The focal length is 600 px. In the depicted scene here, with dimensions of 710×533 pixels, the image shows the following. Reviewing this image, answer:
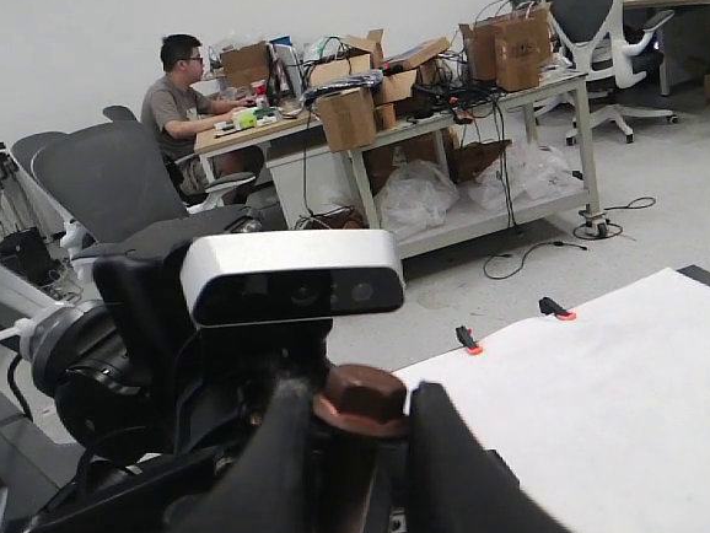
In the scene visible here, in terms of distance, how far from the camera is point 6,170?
357.2cm

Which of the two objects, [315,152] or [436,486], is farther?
[315,152]

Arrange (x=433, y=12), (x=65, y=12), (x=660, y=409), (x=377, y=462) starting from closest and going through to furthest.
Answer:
1. (x=377, y=462)
2. (x=660, y=409)
3. (x=65, y=12)
4. (x=433, y=12)

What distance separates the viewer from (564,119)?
3.97m

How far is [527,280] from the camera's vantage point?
7.808 ft

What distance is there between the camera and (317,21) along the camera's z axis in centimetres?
369.1

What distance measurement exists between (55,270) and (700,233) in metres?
3.39

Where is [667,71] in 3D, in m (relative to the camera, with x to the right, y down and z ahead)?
(2.004, -1.250, 3.846)

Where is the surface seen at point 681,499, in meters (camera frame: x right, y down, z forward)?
(0.258, 0.184, 0.488)

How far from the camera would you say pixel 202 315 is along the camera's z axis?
0.614ft

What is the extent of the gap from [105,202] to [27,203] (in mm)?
1955

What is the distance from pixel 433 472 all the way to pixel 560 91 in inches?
99.51

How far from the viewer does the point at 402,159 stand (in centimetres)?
289.9

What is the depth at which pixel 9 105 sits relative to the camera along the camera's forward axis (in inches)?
137.03

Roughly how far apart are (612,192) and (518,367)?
99.52 inches

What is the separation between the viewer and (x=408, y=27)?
150.27 inches

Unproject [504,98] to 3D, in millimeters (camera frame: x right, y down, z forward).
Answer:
(587, -659, 2351)

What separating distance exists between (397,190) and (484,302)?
0.68 metres

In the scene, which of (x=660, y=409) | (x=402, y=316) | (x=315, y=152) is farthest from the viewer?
(x=315, y=152)

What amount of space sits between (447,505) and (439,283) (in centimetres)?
250.6

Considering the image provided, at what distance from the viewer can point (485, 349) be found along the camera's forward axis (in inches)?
29.18

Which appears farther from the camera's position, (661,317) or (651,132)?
(651,132)

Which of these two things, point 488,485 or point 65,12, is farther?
point 65,12
